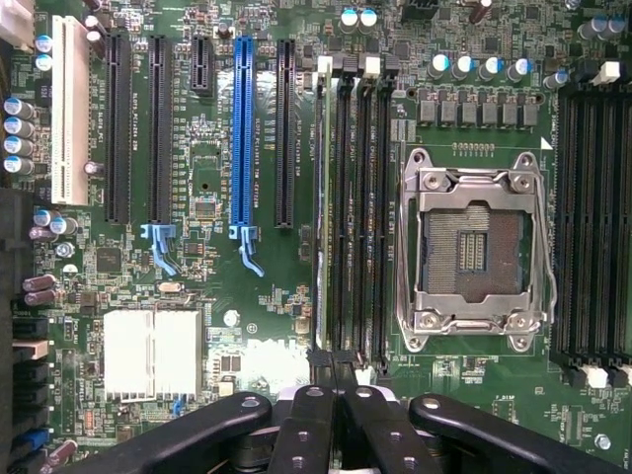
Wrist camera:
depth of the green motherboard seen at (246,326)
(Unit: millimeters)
198 mm, roughly.
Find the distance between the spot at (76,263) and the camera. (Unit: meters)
Close to 0.194 m.
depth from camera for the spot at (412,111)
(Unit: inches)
The spot at (412,111) sits about 7.8 in away.
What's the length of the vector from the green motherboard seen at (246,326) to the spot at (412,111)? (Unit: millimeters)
Estimated: 139 mm.
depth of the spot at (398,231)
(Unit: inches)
Maybe 7.8 in.
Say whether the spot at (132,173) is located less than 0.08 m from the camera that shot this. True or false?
false
